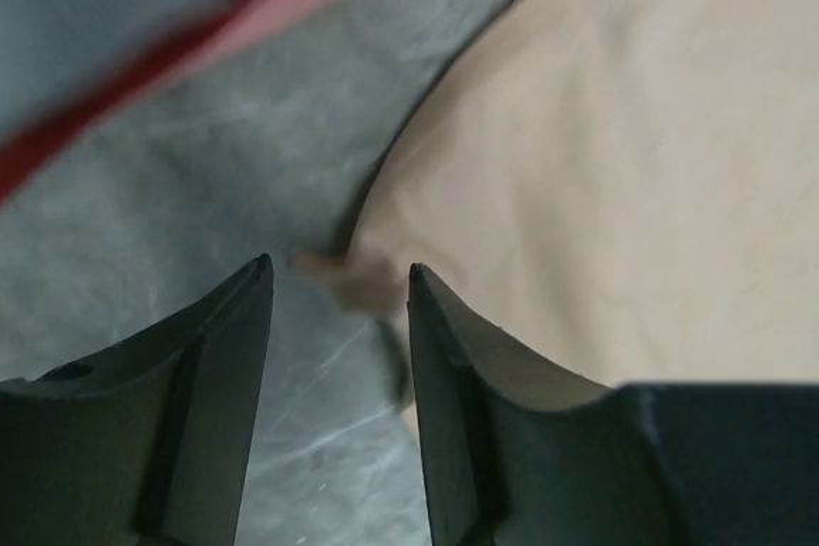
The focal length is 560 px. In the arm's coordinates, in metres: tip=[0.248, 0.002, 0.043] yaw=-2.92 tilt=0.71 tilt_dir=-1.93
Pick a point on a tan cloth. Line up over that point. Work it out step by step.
Tan cloth: at (606, 175)
Going straight down, the gripper lands at: (297, 232)
Gap right in the picture ≈ 0.130 m
Gap up in the picture ≈ 0.007 m
Picture right, in the arm's axes = (cos(yaw), sin(yaw)) = (cos(-2.92), sin(-2.92)) = (-0.976, -0.220)
Picture up, in the arm's axes = (-sin(yaw), cos(yaw)) = (0.220, -0.976)
Move = gap right × picture right + gap up × picture up = 0.130 × (-0.976, -0.220) + 0.007 × (0.220, -0.976) = (-0.125, -0.035) m
Target = tip + move = (0.248, 0.002) + (-0.125, -0.035) = (0.123, -0.033) m
Distance to move = √((-0.125)² + (-0.035)²) = 0.130 m
Lined up before the move (within 0.02 m)? 0.130 ≥ 0.02, so no
